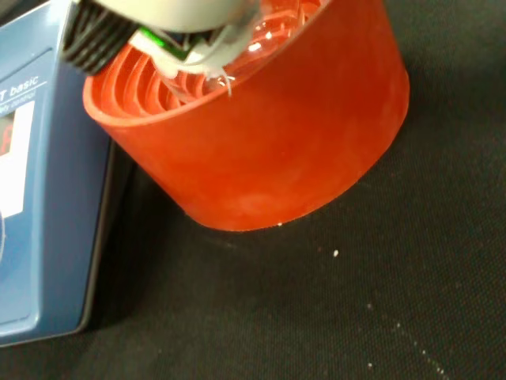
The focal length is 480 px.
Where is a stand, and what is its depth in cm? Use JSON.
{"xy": [261, 134], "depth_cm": 12.2}
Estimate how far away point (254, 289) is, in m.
0.133
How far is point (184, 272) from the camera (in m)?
0.150
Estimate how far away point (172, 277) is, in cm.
15.1
